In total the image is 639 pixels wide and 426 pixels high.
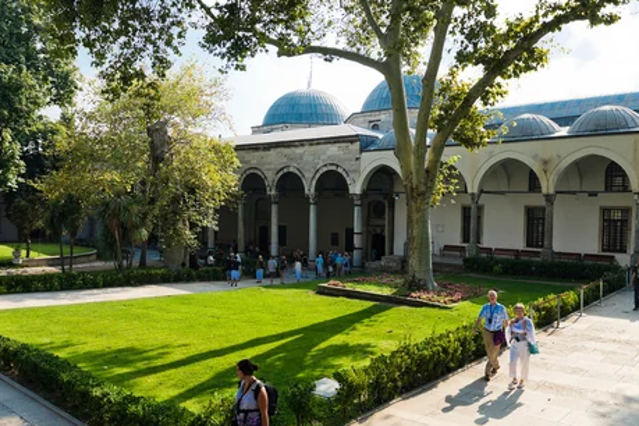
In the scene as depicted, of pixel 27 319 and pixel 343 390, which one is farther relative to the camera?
pixel 27 319

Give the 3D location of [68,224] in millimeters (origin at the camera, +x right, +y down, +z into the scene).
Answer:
(-10755, 507, 24230)

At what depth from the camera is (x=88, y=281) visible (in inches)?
824

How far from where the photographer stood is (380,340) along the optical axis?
12.6 meters

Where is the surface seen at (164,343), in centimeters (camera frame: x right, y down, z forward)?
(-330, 278, 1210)

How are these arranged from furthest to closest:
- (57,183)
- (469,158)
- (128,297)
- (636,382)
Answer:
(469,158)
(57,183)
(128,297)
(636,382)

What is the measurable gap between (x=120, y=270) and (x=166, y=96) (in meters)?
7.43

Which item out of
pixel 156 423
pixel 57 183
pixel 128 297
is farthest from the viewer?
pixel 57 183

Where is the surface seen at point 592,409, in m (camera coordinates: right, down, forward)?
(3.96, 2.87, 8.54)

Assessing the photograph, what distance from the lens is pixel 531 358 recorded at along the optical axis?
450 inches

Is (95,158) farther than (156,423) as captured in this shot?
Yes

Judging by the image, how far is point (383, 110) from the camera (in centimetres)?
3848

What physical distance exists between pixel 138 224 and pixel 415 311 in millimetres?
11826

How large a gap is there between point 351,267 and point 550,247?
979 centimetres

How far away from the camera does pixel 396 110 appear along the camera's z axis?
16.7 m

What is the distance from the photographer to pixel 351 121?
41029 mm

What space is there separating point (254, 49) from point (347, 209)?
73.6 ft

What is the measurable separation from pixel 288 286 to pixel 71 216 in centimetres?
984

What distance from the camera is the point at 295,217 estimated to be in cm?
3947

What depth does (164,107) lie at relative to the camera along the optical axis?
931 inches

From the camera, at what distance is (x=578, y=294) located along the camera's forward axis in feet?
53.6

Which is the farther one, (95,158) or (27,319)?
(95,158)

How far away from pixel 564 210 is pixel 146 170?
1936 cm
